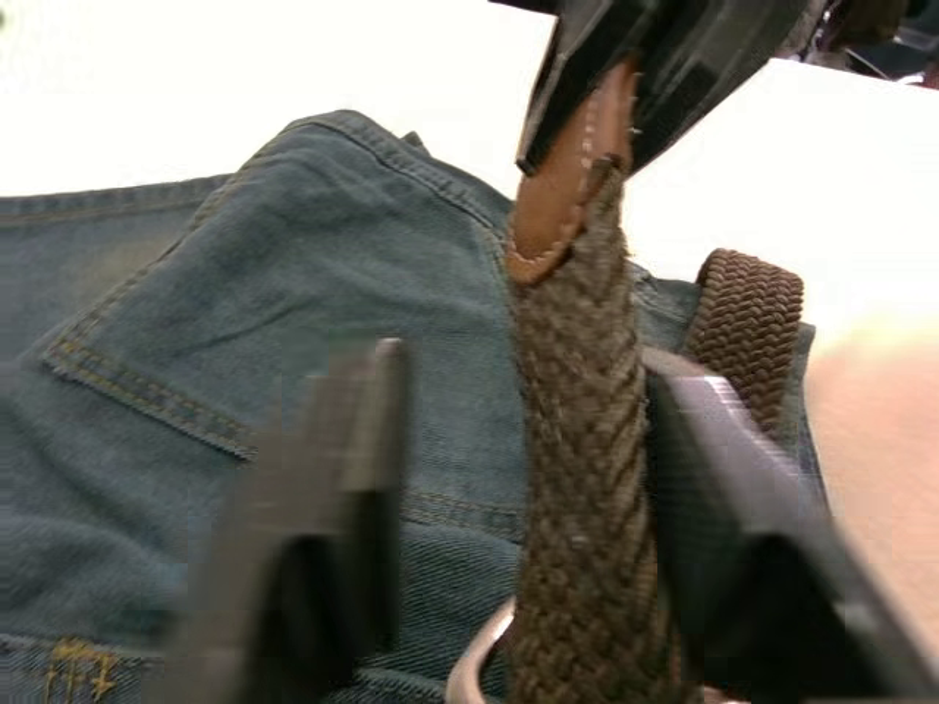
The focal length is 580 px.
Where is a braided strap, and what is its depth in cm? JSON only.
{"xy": [744, 326], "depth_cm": 20.8}
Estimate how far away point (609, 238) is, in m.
0.07
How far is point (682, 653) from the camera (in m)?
0.06
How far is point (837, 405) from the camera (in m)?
0.24
